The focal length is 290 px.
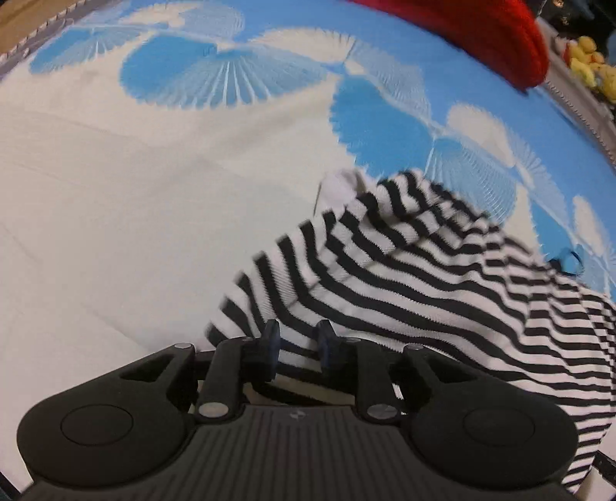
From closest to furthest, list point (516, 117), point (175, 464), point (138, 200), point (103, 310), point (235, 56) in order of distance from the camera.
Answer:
point (175, 464), point (103, 310), point (138, 200), point (235, 56), point (516, 117)

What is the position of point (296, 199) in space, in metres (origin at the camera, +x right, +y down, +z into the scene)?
(-0.003, -0.046, 0.225)

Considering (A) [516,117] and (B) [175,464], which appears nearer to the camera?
(B) [175,464]

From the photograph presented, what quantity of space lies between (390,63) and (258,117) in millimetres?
268

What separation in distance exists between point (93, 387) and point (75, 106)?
0.35 meters

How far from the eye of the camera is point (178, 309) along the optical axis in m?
0.18

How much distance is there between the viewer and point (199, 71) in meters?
0.27

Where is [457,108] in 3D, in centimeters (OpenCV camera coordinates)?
(24.3, -22.9, 34.7)

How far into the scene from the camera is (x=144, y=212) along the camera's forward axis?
198mm

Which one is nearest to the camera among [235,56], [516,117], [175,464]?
[175,464]

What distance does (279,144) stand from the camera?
244 mm

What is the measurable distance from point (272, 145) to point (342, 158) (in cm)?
6.6

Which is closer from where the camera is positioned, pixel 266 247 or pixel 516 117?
pixel 266 247

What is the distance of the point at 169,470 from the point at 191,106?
11.70 inches

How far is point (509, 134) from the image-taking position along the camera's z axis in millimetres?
364

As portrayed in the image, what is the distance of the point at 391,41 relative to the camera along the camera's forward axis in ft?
1.31

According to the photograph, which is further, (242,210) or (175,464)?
(242,210)

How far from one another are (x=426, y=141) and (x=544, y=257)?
0.22 metres

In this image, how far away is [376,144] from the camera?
0.27m

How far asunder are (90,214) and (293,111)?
21.5 cm

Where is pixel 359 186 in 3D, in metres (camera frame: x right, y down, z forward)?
(0.052, -0.061, 0.239)

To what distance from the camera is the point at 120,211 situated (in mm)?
194

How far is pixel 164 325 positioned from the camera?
172mm
